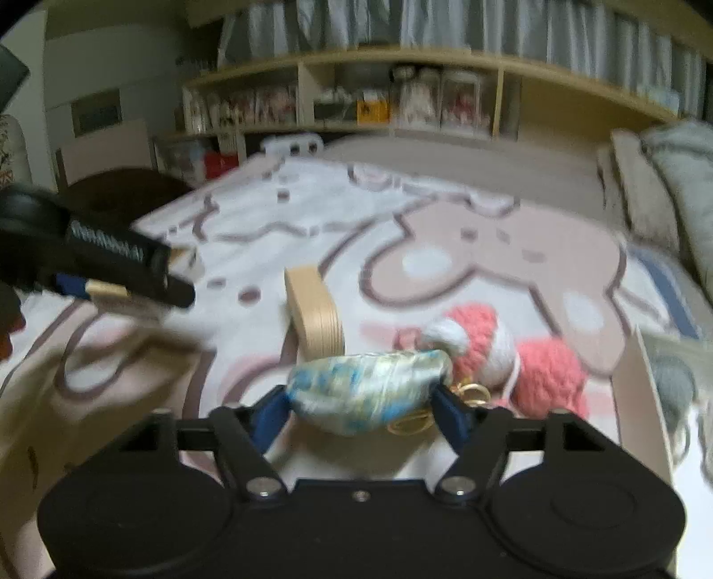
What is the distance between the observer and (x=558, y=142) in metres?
0.968

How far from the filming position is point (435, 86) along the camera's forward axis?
0.936 m

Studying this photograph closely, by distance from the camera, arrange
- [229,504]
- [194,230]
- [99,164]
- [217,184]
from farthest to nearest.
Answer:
[99,164] > [217,184] > [194,230] > [229,504]

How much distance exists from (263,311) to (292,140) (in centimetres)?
94.9

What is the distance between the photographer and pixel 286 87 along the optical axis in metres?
1.130

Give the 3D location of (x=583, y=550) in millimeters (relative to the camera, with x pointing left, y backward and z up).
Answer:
(-34, -32, -37)

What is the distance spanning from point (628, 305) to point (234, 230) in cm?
46.7

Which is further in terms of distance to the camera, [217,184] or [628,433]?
[217,184]

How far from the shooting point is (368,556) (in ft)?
0.130

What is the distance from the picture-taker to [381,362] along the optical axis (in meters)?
0.123

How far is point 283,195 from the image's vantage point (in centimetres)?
47.6

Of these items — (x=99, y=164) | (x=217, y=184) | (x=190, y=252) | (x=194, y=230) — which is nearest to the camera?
(x=190, y=252)

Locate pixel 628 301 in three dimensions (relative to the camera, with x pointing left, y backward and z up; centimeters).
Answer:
(-29.2, -28.3, 0.9)

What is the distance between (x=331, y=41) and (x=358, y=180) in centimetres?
112.7

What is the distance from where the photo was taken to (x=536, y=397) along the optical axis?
173 millimetres

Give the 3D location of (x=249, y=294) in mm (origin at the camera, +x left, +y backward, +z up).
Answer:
(103, -283, 13)

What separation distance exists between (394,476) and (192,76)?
2.815 m

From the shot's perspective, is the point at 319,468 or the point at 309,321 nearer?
the point at 319,468

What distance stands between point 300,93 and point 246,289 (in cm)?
107.6

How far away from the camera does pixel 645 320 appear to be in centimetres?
25.6

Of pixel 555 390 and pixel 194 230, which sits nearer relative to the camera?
pixel 555 390

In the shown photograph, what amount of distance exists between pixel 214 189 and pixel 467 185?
1.512ft

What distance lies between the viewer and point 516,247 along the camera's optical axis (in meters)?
0.375
